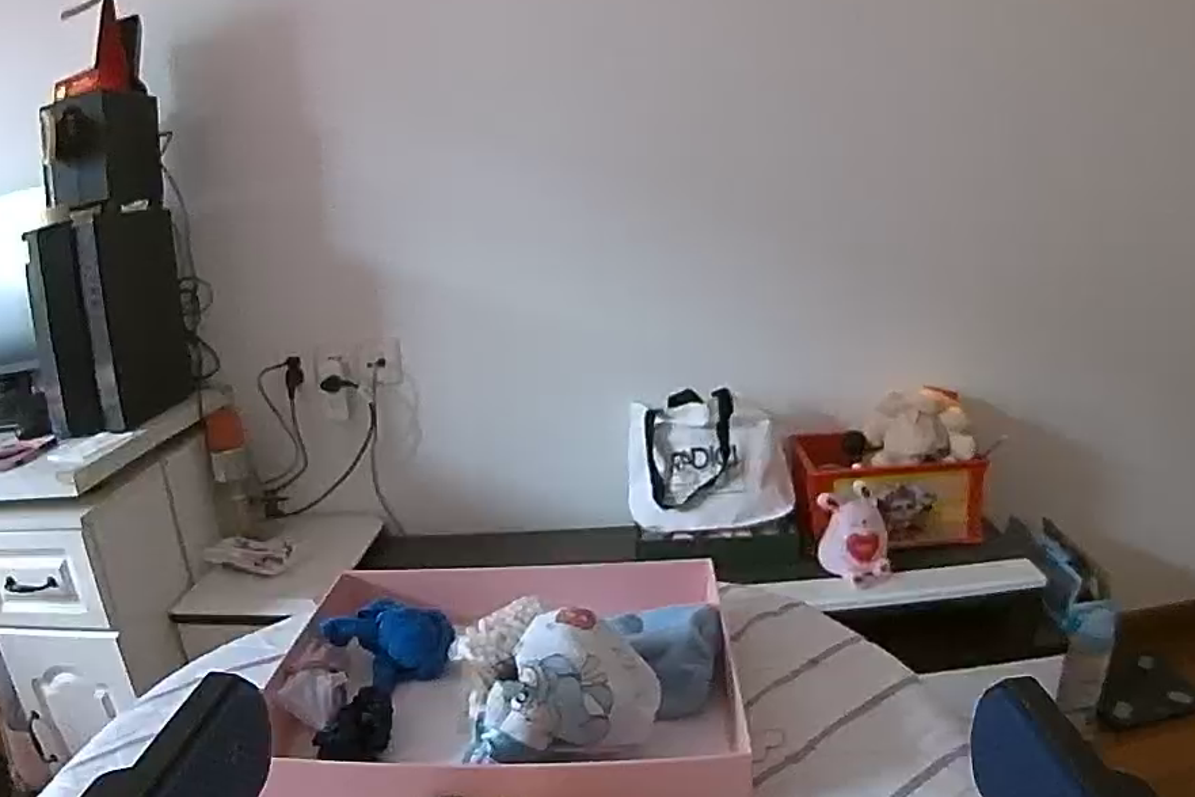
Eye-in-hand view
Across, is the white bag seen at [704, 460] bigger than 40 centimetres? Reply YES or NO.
NO
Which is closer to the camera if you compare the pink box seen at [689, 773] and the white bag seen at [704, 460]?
the pink box
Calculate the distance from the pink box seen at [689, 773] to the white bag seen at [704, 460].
1.137 metres
